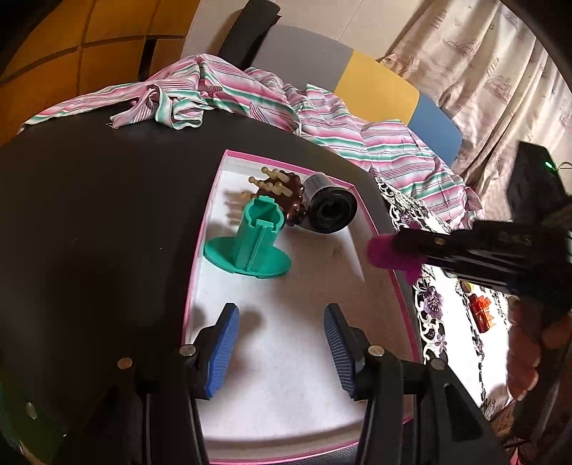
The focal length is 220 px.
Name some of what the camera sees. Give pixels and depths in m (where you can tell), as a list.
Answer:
- black-and-grey cylinder (331, 209): 0.237 m
- floral white cloth (436, 304): 0.260 m
- teal spool holder (256, 238): 0.152 m
- pink-rimmed white tray (206, 229)

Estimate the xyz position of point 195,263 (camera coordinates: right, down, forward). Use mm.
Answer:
(-58, 9, 141)

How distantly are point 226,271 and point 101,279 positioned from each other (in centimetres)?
11.0

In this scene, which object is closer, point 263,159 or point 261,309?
point 261,309

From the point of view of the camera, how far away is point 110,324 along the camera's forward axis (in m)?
0.12

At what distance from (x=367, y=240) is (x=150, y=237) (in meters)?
0.24

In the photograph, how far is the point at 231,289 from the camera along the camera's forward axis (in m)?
0.17

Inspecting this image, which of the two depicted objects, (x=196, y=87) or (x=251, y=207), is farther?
(x=196, y=87)

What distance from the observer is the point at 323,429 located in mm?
121

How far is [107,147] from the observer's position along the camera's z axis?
220mm

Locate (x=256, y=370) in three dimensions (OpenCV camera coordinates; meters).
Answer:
(-0.017, 0.085, 0.138)

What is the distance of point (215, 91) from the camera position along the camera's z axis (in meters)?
0.38

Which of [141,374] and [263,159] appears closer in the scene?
[141,374]

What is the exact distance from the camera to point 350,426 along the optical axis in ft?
0.41

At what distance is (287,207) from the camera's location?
0.19m

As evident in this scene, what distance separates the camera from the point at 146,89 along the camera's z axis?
24.7cm

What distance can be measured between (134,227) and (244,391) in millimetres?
169

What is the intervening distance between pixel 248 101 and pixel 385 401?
1.728 feet
